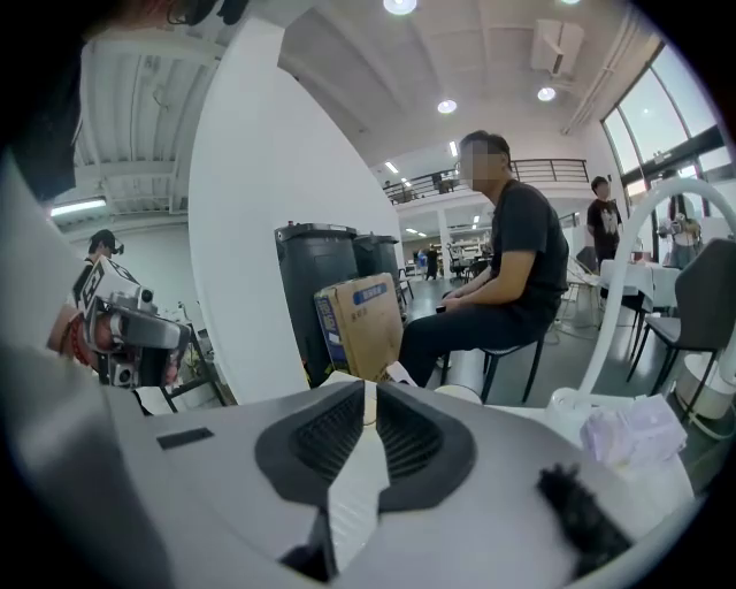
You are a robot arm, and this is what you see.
In the comparison between the point at (524, 335) and the point at (462, 265), the closer to the camera is the point at (524, 335).
distance from the point at (526, 270) to the point at (482, 205) is roughly 5.94 m
The camera sees the point at (388, 154) at a depth of 4.57 m.
Between the point at (526, 270) and the point at (439, 177), the more distant from the lens is the point at (439, 177).
The camera's distance to the point at (438, 318) comes out to 0.62 m.
